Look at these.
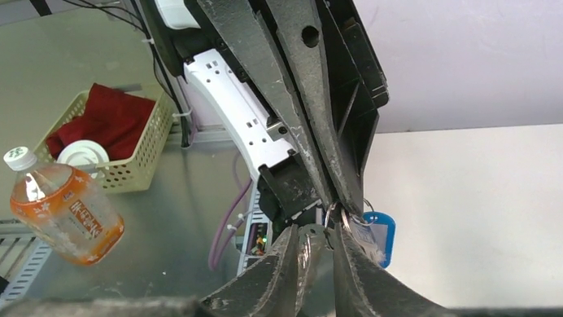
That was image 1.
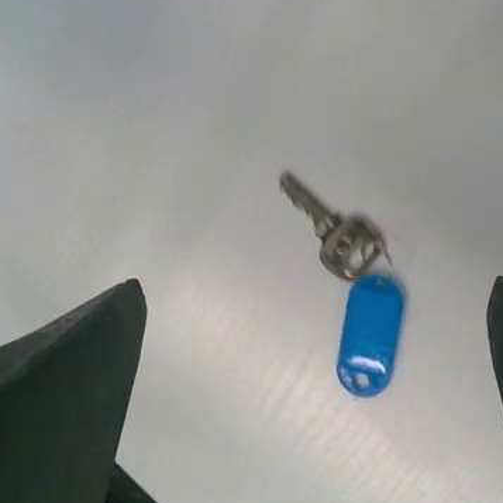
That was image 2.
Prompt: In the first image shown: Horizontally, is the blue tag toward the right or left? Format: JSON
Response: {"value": "right"}

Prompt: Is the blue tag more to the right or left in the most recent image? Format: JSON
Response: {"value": "right"}

